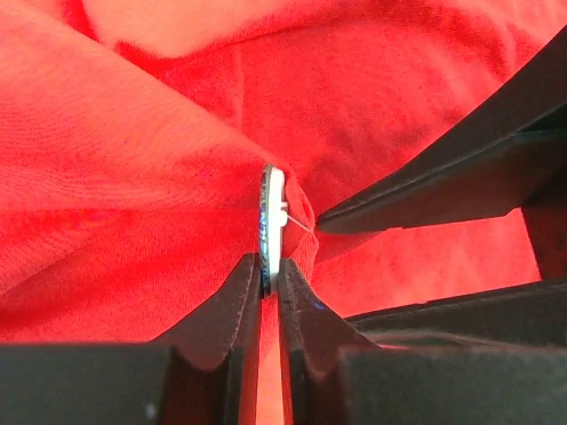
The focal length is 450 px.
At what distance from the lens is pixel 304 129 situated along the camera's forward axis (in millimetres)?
195

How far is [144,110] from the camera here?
0.144 m

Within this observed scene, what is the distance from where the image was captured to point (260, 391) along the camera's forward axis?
21.4 cm

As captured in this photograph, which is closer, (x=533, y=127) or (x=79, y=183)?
(x=533, y=127)

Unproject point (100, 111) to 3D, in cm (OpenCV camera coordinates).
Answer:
(-5.9, -3.2, 14.1)

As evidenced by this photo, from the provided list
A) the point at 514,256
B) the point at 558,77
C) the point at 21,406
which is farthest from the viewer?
the point at 514,256

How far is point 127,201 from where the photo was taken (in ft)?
0.480

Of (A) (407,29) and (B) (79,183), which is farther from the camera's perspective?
(A) (407,29)

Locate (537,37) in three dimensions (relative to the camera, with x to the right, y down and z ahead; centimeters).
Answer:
(12.9, -8.9, 22.8)

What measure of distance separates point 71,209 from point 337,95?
0.119m

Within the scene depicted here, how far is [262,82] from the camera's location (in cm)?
18.3

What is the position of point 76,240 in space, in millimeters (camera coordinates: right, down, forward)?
(-69, 9, 147)

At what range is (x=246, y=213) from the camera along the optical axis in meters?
0.176

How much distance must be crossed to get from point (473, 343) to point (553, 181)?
0.217ft

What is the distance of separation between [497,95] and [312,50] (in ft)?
0.290

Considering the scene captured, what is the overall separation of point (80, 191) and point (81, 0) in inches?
2.38

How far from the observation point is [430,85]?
0.705 feet

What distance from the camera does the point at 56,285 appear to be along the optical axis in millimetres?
162

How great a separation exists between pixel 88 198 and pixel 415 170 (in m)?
0.103

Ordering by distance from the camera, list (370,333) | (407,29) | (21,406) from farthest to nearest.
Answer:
(407,29) > (370,333) > (21,406)

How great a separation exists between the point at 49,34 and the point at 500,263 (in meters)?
0.251

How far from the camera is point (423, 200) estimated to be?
14.7 centimetres

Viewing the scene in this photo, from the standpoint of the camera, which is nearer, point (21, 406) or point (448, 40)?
point (21, 406)
